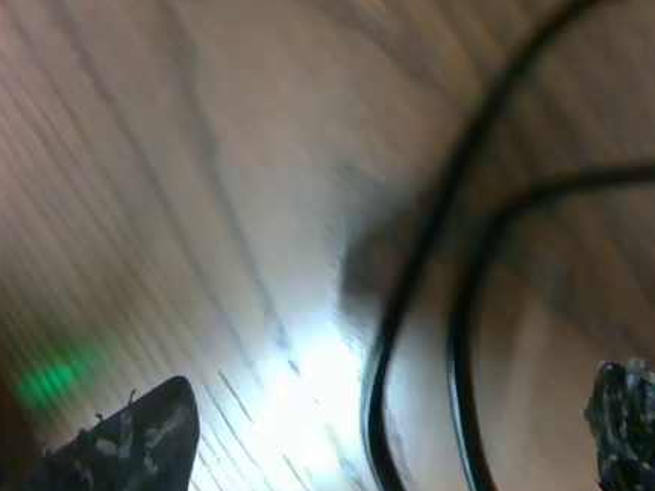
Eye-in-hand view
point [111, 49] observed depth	5.8 in
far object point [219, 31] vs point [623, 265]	point [219, 31]
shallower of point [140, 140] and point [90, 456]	point [90, 456]
